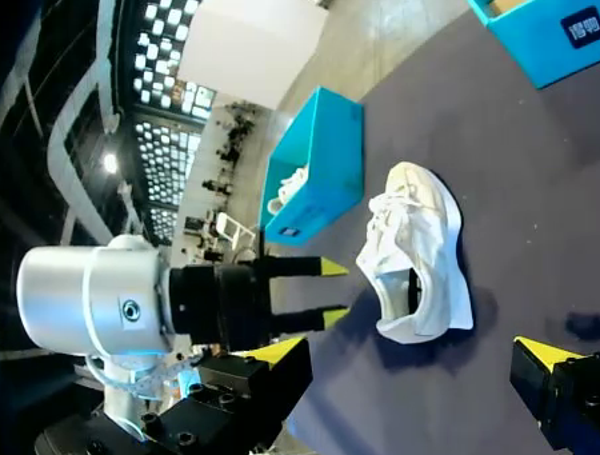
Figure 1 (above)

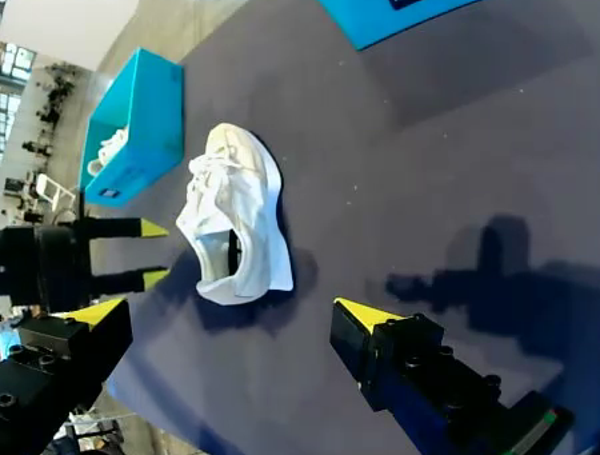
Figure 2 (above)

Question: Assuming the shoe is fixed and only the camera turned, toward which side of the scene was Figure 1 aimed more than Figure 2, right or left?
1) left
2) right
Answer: 1

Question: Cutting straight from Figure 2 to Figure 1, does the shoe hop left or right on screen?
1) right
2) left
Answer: 1

